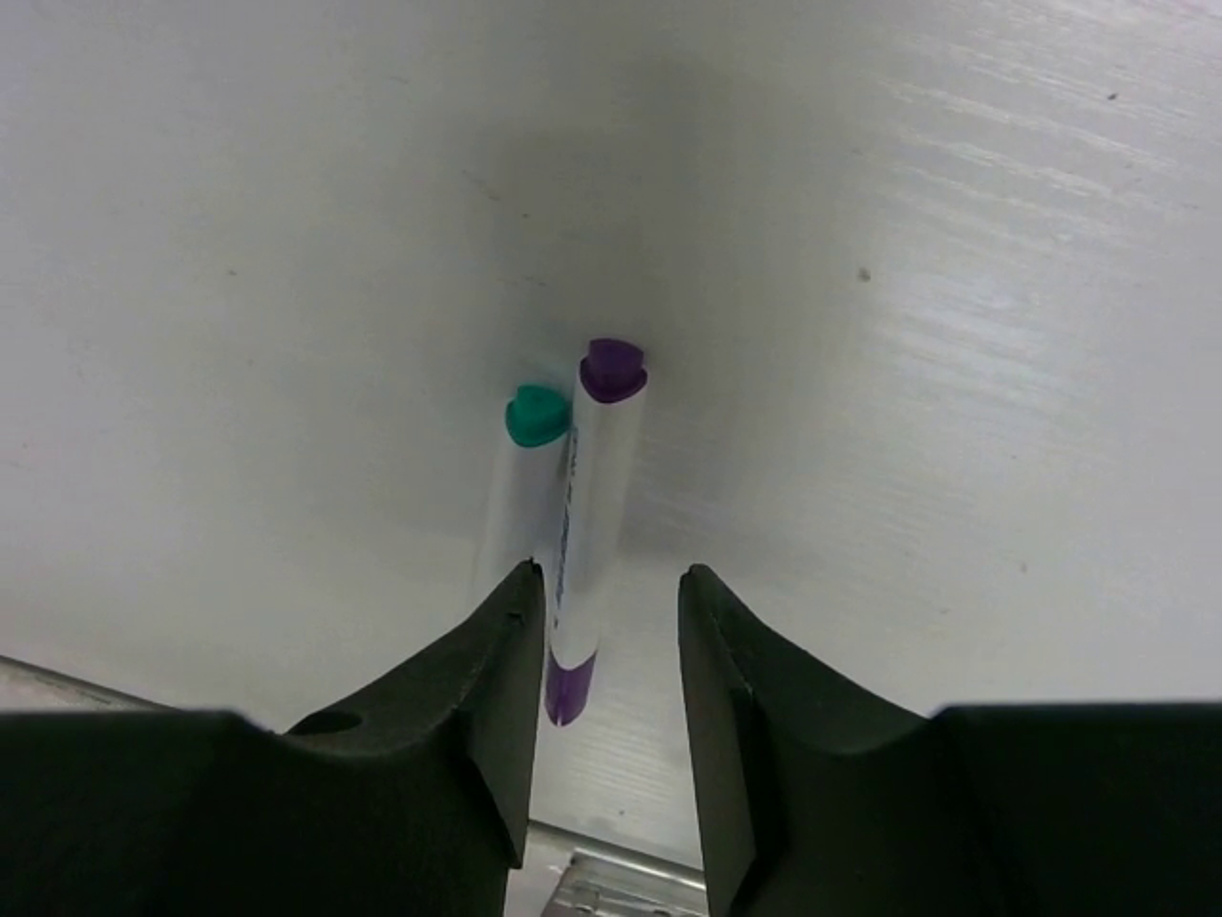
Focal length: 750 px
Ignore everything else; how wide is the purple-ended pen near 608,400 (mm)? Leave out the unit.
12
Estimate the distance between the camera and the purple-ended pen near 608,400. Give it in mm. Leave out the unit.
139
